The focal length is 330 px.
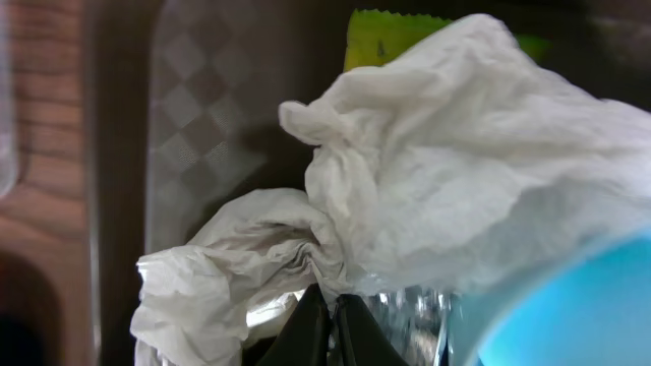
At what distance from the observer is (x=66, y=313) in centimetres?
15.0

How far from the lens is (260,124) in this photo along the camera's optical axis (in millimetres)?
120

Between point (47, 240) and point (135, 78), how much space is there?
0.08 m

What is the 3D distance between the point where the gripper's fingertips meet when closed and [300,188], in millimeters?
45

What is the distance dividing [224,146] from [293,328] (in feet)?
0.25

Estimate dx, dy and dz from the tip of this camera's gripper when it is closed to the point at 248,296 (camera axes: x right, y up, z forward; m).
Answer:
(-0.023, -0.001, 0.005)

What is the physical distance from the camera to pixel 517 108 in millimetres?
80

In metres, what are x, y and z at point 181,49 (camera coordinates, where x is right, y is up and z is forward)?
(-0.051, 0.047, 0.115)

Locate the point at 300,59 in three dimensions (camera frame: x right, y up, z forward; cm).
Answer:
(-0.9, 4.3, 11.3)

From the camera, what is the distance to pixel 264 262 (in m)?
0.10

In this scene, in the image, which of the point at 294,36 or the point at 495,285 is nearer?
the point at 495,285

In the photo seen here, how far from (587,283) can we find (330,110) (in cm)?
8.0

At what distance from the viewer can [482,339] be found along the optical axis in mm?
91

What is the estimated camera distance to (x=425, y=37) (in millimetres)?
106

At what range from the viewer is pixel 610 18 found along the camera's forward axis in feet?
0.34

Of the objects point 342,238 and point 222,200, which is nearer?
point 342,238

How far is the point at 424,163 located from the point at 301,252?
42 millimetres

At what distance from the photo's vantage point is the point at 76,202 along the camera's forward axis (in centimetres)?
13.5

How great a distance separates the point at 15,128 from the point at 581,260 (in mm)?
196

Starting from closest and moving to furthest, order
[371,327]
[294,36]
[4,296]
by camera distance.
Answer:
1. [371,327]
2. [294,36]
3. [4,296]

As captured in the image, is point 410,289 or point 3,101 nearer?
point 410,289

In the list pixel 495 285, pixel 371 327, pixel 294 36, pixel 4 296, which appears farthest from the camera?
pixel 4 296

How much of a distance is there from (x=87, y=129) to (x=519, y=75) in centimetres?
14.6

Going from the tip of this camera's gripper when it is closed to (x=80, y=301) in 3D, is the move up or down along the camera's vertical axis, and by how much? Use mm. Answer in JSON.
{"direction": "down", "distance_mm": 20}

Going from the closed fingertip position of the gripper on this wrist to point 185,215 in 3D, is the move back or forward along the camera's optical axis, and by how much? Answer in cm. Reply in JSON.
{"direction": "forward", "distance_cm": 3.5}

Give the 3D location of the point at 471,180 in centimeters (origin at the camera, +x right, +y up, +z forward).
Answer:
(3.6, 0.1, 8.3)

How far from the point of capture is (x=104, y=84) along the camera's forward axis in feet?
0.40
